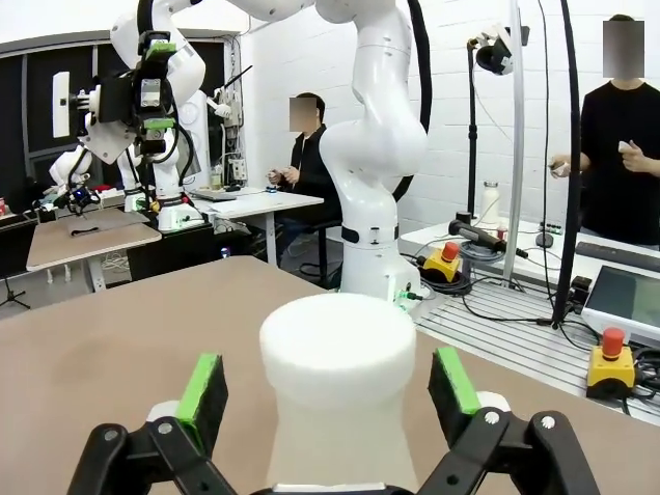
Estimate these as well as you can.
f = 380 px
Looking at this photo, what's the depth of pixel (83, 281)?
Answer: 3.170 m
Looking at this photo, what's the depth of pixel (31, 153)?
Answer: 3.231 m
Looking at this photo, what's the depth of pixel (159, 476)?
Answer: 0.087 m
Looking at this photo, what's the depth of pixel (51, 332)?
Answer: 0.438 m
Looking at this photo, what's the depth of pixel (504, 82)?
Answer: 2.271 m
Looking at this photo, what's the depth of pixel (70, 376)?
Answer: 0.341 m
